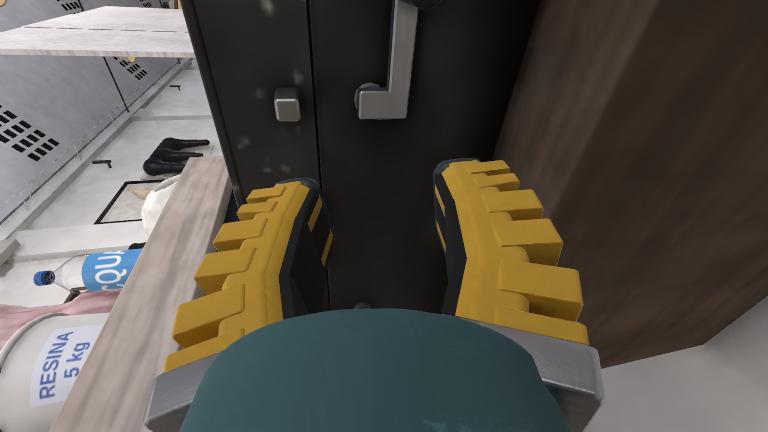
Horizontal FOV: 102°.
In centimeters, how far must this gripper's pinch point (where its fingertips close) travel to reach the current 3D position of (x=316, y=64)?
9.8

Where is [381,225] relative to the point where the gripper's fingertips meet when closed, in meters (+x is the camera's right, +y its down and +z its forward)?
(-0.001, 0.006, 0.125)

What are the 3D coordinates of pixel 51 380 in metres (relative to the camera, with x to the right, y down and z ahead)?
(-0.612, 0.303, 0.577)

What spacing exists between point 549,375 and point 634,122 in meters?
0.15

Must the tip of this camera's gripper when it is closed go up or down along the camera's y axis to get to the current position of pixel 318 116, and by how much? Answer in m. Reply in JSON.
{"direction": "up", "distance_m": 0.059}

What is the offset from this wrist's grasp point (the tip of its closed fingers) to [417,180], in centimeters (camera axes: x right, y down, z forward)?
(2.5, -2.7, 10.6)

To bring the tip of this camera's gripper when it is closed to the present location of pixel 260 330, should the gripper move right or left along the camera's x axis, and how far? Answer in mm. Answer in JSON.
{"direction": "left", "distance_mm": 18}

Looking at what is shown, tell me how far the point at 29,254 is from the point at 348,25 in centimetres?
558.2

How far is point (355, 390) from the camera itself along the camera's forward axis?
1.45 inches

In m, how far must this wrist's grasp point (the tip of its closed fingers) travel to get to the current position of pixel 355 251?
0.14

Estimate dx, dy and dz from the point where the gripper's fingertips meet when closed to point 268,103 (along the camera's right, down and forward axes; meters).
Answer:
(-0.061, -0.062, 0.051)

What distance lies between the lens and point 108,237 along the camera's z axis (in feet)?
13.31

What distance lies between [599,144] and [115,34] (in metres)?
2.90

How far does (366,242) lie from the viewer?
0.824 ft

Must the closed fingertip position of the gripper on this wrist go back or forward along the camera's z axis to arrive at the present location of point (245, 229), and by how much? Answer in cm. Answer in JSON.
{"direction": "back", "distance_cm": 2.3}

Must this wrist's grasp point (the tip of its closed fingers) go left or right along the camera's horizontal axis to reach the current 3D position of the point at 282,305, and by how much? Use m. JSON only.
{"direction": "left", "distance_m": 0.023}

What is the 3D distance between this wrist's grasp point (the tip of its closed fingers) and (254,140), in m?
0.11

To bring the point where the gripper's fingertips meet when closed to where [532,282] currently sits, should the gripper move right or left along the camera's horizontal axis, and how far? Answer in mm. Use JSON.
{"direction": "right", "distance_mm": 33}

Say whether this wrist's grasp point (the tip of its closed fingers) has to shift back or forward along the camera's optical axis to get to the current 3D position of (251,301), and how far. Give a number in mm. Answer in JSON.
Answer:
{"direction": "back", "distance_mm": 45}

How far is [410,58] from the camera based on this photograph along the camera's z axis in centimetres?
15.9
